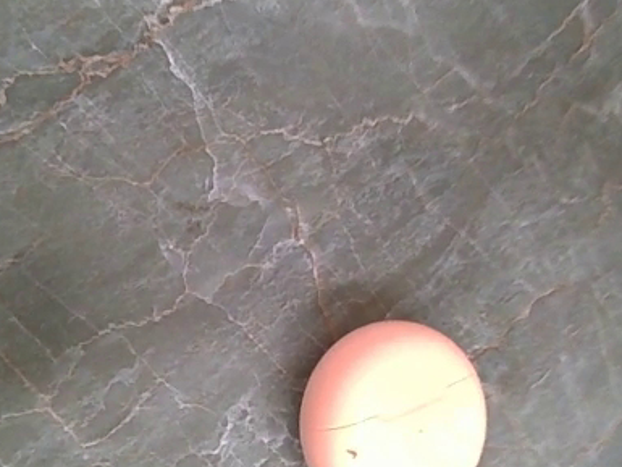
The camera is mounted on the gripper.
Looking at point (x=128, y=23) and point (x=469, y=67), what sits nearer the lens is point (x=128, y=23).
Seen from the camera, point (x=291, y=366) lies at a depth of 15.8 centimeters.
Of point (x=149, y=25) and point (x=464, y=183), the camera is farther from point (x=464, y=183).
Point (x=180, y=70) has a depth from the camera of 15.3 centimeters.
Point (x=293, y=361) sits 15.8 centimeters from the camera.
